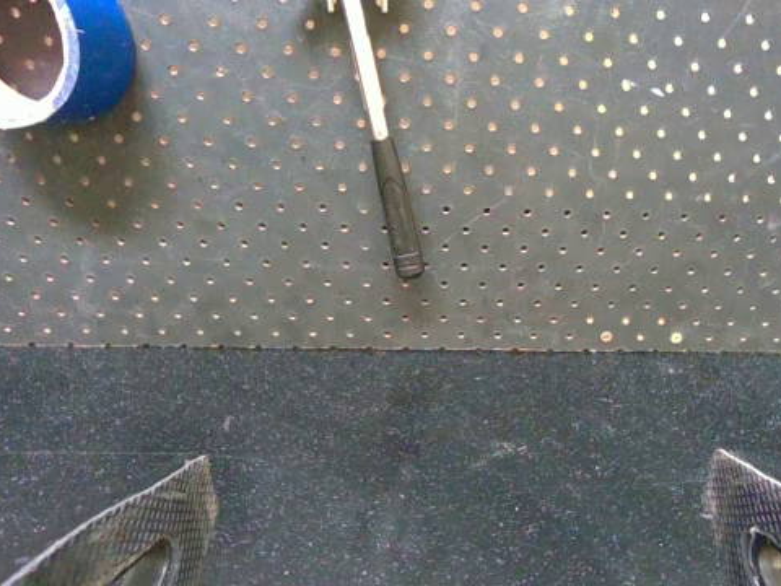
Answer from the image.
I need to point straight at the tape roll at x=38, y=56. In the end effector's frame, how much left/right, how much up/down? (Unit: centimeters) Shift 24 centimeters left and 5 centimeters up.
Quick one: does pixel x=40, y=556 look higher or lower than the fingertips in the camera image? In the camera image, pixel x=40, y=556 appears lower than the fingertips.
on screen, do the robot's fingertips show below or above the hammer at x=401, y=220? The robot's fingertips appear below the hammer at x=401, y=220 in the image.
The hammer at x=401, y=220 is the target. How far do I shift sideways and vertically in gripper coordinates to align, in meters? You'd move 0.04 meters left and 0.04 meters down.
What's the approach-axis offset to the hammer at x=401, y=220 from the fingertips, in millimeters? 235 millimeters.
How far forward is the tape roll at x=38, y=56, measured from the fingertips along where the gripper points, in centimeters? Something like 24 centimeters.
